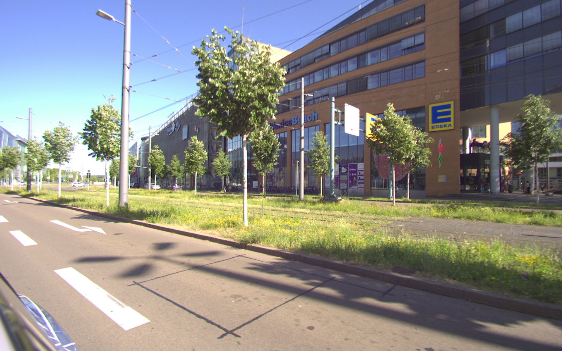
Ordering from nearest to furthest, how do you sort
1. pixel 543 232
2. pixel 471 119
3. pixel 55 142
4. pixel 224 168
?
1. pixel 543 232
2. pixel 55 142
3. pixel 471 119
4. pixel 224 168

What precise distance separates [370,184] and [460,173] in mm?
10240

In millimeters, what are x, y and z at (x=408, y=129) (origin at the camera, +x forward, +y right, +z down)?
(17385, 7847, -2621)

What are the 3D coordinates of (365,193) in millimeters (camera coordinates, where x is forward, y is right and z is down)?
(38343, 11712, 2369)

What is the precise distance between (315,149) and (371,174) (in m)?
9.24

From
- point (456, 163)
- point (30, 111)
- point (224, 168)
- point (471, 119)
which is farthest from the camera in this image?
point (224, 168)

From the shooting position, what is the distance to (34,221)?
11325 mm

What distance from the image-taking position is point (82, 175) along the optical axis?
217 feet

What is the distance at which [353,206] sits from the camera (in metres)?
17.9

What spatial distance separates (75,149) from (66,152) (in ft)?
2.61

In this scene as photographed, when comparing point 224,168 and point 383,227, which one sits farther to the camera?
point 224,168

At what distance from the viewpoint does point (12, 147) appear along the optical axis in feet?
129

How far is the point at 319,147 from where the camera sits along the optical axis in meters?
35.0

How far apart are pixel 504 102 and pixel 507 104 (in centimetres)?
106

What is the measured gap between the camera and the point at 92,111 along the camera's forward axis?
1577 cm

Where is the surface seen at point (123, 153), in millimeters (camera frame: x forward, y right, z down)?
(16094, -8409, -1130)

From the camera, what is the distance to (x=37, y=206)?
19441mm

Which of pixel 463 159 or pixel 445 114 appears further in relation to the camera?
pixel 463 159

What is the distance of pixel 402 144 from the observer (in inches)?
665

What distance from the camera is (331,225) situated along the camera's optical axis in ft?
37.8

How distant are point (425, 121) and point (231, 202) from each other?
2422cm

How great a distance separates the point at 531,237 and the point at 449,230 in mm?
2135

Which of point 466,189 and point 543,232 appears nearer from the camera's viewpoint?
point 543,232
